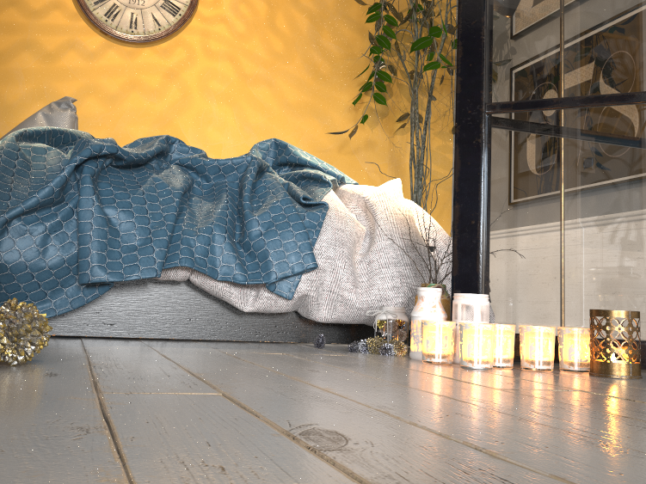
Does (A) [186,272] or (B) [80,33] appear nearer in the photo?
(A) [186,272]

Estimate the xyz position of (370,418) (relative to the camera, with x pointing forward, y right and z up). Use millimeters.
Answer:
(866, 53, -195)

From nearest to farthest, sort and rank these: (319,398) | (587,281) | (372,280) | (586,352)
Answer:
(319,398) → (586,352) → (587,281) → (372,280)

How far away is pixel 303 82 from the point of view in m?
4.70

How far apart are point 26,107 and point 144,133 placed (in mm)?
647

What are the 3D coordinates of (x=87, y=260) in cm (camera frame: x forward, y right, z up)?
(201, -61, -5)

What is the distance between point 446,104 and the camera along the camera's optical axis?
5.01 metres

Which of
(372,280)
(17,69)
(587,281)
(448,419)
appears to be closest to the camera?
(448,419)

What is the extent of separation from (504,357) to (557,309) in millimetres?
252

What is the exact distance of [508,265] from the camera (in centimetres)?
193

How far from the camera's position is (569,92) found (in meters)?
1.90

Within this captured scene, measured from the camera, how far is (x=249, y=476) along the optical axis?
56 cm

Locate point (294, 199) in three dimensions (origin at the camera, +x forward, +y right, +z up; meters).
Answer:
(2.41, -0.09, 0.14)

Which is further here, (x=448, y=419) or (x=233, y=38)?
(x=233, y=38)

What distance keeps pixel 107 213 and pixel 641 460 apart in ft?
5.52

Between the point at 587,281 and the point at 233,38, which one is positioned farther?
the point at 233,38

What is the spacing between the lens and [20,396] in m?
0.93

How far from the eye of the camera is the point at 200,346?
2.01 meters

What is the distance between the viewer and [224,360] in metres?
1.61

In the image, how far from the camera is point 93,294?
81.5 inches

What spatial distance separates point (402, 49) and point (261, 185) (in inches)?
113

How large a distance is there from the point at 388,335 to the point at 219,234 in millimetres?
554

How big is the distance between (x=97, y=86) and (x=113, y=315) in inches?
97.7
